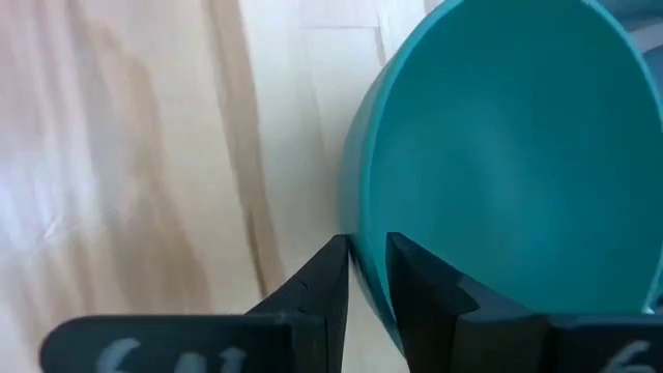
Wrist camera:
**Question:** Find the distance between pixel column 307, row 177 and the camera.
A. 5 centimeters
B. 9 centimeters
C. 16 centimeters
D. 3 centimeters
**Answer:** C

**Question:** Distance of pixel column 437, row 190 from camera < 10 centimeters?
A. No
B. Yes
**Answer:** A

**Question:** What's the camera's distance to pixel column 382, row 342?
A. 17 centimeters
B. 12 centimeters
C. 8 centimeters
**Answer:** A

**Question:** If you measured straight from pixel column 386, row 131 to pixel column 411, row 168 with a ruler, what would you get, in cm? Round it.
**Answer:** 2 centimeters

